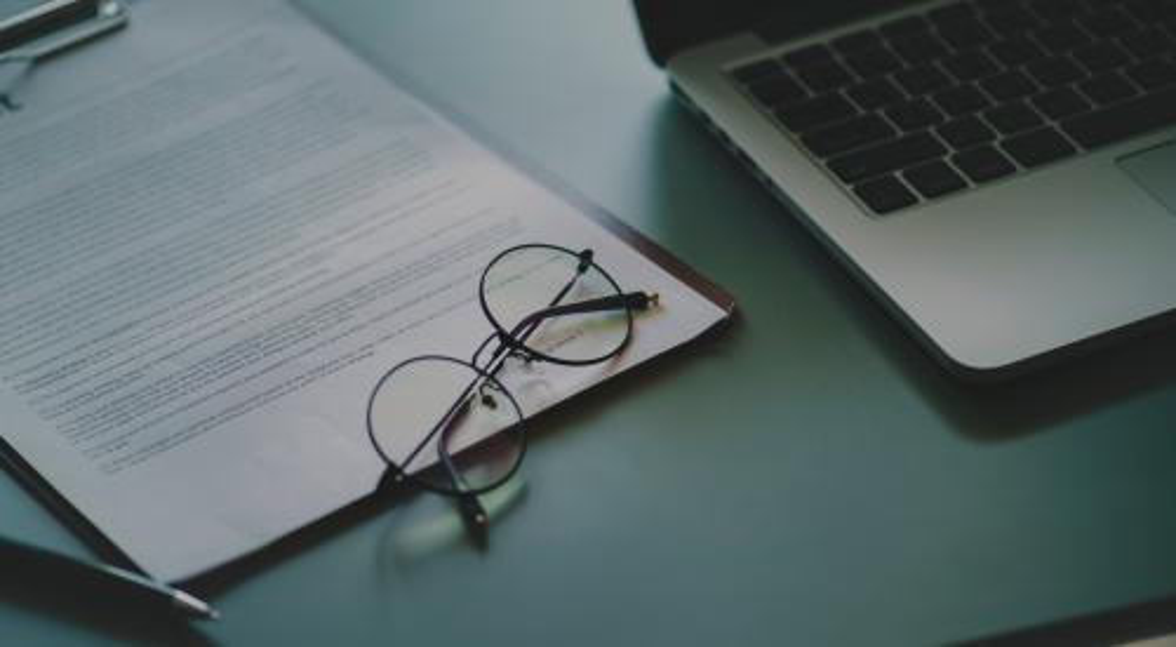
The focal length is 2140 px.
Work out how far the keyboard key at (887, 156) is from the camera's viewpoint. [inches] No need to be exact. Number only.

28

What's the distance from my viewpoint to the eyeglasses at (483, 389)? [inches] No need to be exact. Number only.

26

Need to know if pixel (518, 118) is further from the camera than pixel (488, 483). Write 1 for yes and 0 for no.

1

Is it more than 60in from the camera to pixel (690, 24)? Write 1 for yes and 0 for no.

0

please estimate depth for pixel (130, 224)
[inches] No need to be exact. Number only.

29

